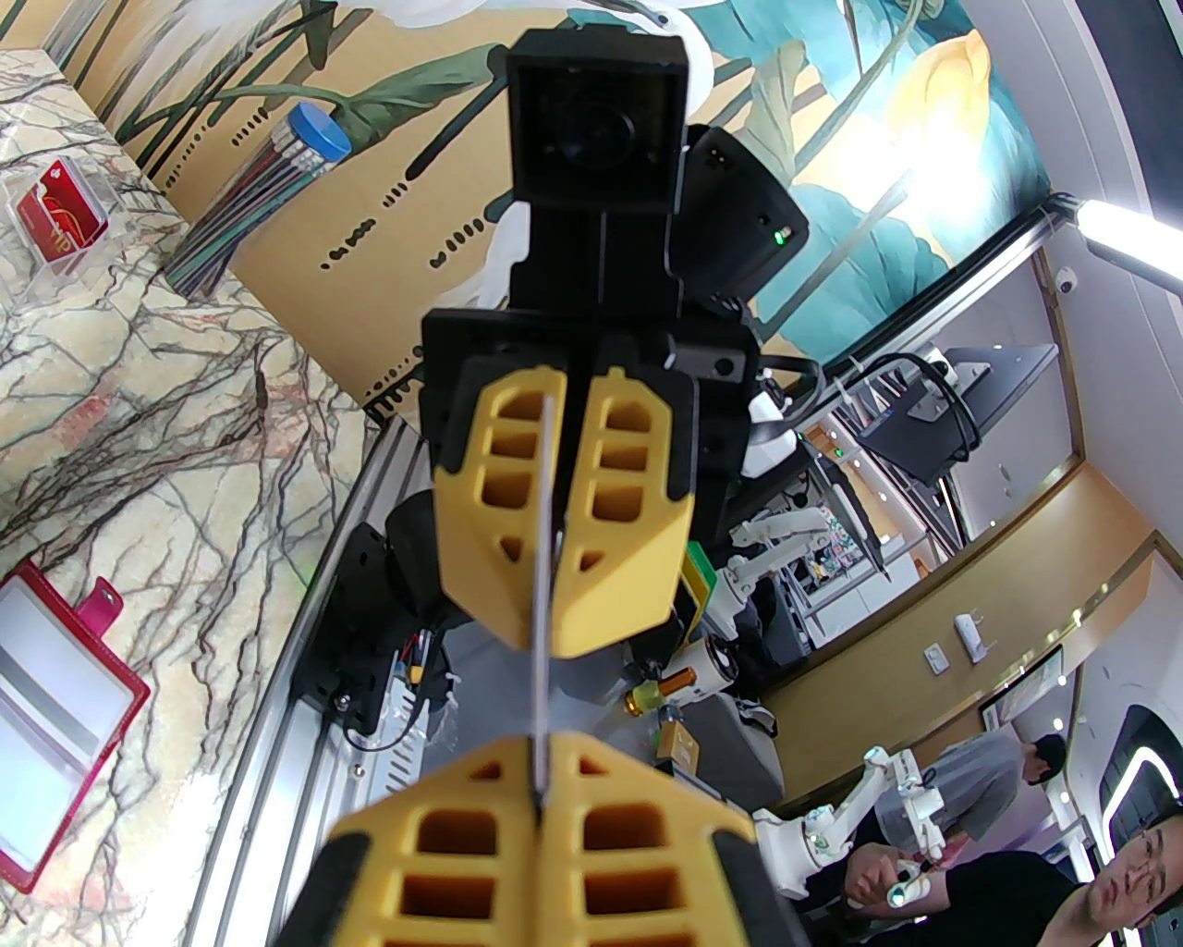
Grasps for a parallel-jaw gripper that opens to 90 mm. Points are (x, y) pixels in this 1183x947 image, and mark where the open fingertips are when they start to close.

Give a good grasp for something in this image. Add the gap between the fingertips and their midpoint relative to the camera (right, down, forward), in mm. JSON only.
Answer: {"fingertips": [[74, 572], [123, 645]], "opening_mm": 50, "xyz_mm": [-243, 86, 267]}

